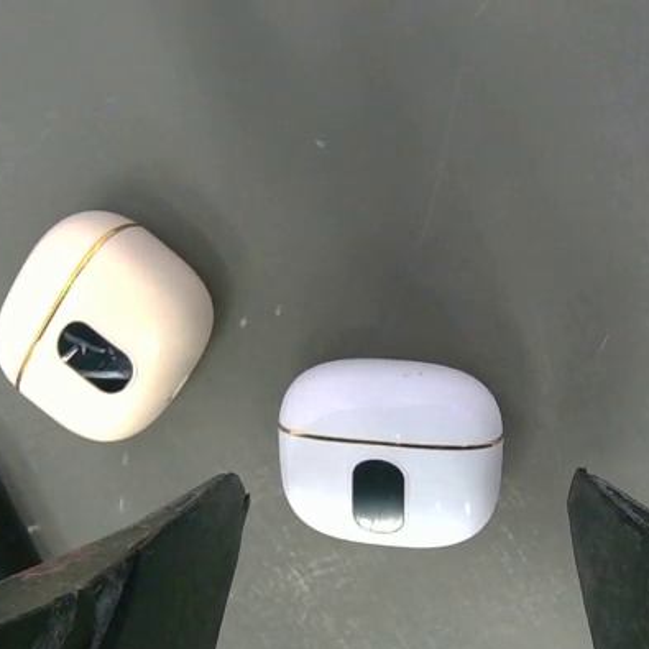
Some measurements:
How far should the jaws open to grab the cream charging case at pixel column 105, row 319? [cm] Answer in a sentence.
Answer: The real-world width of the cream charging case at pixel column 105, row 319 is close to 4.4 centimetres.
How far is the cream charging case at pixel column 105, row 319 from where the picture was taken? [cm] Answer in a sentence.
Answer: The estimated depth of the cream charging case at pixel column 105, row 319 from the camera is 14.6 centimetres.
